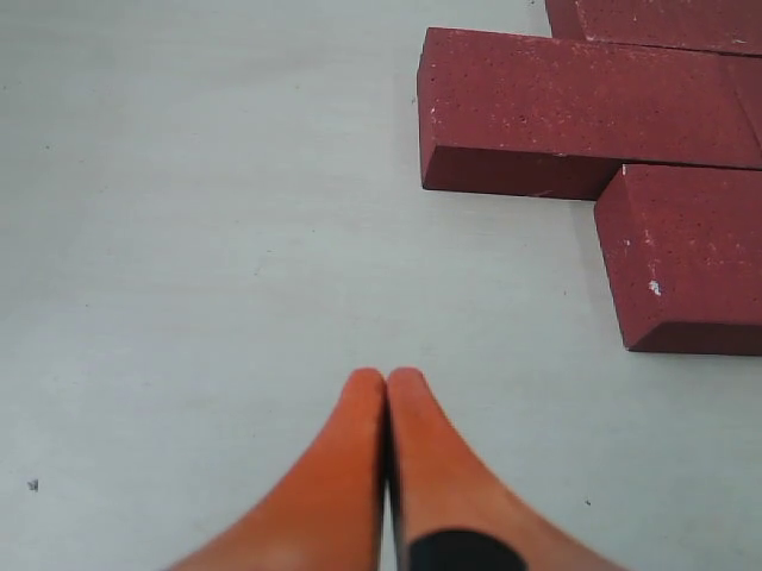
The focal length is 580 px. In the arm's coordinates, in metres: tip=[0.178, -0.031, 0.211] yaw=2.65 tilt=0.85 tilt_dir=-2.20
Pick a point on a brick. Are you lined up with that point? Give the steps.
Brick: pixel (679, 228)
Where the gripper would land if lowered vertically: (315, 510)
Offset right in the image ≈ 0.220 m
Offset up in the image ≈ 0.165 m
Image right, in the arm's axes = (cos(yaw), sin(yaw)) = (cos(2.65), sin(2.65)) = (-0.882, 0.472)
Image up, in the arm's axes = (-sin(yaw), cos(yaw)) = (-0.472, -0.882)
Move = offset right × image right + offset up × image up = 0.220 × (-0.882, 0.472) + 0.165 × (-0.472, -0.882) = (-0.272, -0.042) m
New position = tip + move = (0.178, -0.031) + (-0.272, -0.042) = (-0.094, -0.073) m
Length of the move = √((-0.272)² + (-0.042)²) = 0.275 m
Lined up (within 0.02 m)? 0.275 ≥ 0.02, so no
